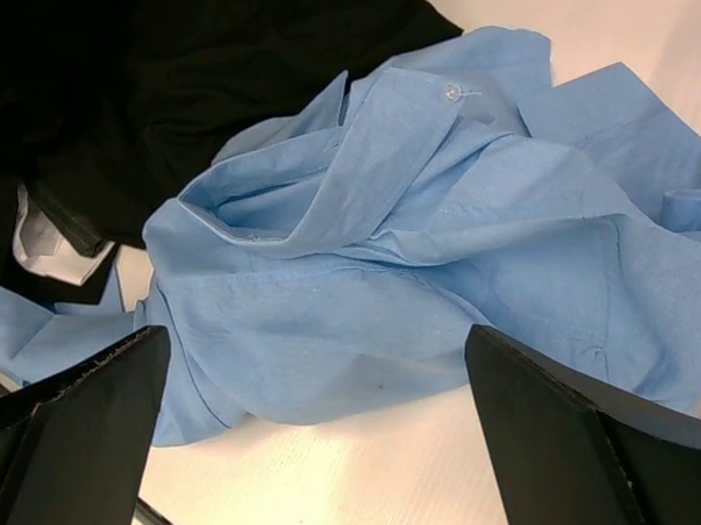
(1) How far are the fingers' ends from the blue shirt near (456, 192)?
Solution: ~163 mm
